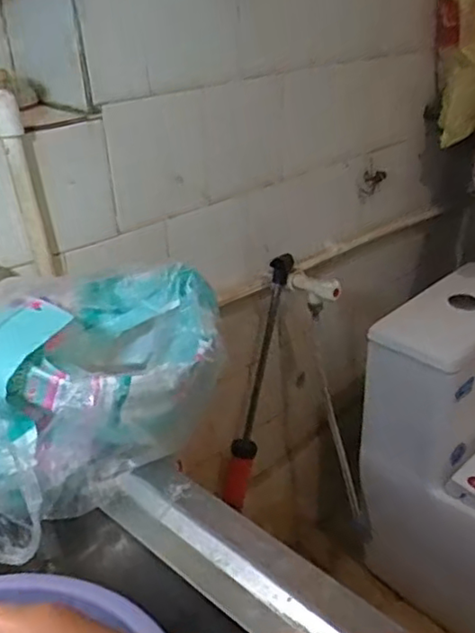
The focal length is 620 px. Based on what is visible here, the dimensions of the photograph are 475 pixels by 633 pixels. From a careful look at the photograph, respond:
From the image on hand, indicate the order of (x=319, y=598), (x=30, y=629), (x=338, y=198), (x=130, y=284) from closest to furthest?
(x=30, y=629), (x=319, y=598), (x=130, y=284), (x=338, y=198)

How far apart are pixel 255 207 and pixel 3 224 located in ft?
1.30

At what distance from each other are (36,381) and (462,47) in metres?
0.99

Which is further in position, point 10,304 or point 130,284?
point 130,284

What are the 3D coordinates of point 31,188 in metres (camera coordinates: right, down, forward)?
(-0.211, -0.130, 0.685)

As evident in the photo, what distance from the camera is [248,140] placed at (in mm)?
928

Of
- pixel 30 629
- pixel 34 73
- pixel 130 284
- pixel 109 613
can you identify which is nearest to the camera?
pixel 30 629

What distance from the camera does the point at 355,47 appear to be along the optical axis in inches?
41.09

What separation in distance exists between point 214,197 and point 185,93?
0.458 ft

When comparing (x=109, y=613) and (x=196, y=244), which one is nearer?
(x=109, y=613)

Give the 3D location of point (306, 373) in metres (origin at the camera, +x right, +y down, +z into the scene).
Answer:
(0.137, 0.115, 1.226)

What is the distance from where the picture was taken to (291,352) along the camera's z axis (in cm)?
117.7

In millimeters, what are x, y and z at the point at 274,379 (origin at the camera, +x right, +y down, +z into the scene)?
(72, 123, 1188)

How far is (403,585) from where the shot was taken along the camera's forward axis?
1.26 metres

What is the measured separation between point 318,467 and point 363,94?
2.481ft

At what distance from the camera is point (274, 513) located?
1252 mm

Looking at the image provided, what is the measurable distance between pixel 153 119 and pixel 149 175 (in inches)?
2.69

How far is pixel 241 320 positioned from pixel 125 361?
40.6cm

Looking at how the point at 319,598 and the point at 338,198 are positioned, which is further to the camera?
the point at 338,198

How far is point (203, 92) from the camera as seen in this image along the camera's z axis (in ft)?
2.78

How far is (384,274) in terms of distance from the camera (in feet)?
4.67

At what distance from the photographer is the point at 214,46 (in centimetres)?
83.5

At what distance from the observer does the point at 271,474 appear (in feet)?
4.08
